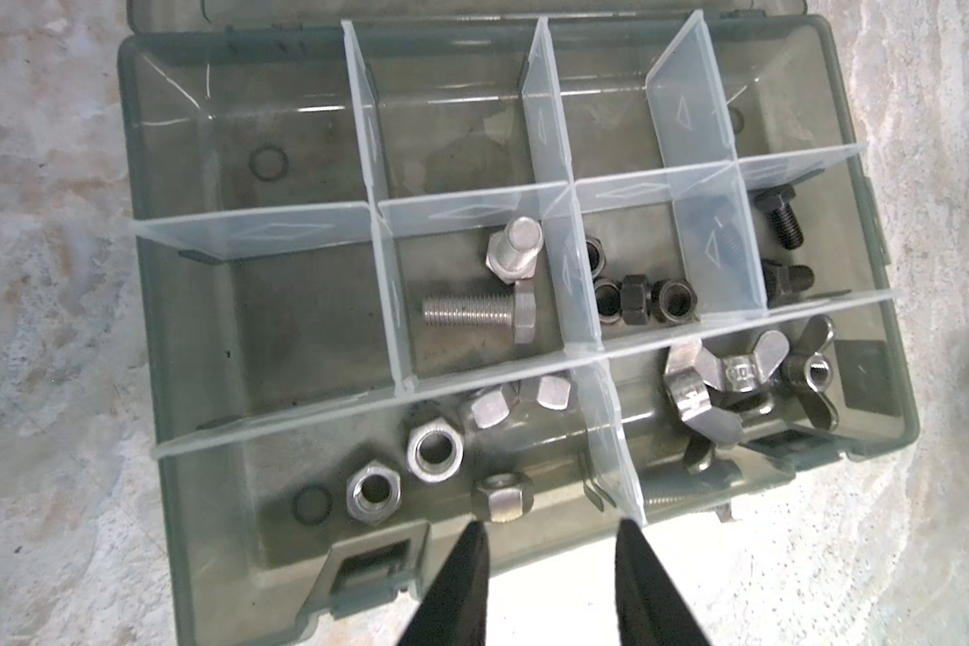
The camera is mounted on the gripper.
Whether the cells @ column 454, row 106 is to the gripper's right.
[1] Yes
[2] No
Answer: 2
How far ahead of your fingertips is the cells @ column 454, row 106, counting only the way the gripper faces?
[1] 17.2 cm
[2] 4.7 cm
[3] 8.9 cm
[4] 33.0 cm
Answer: 1
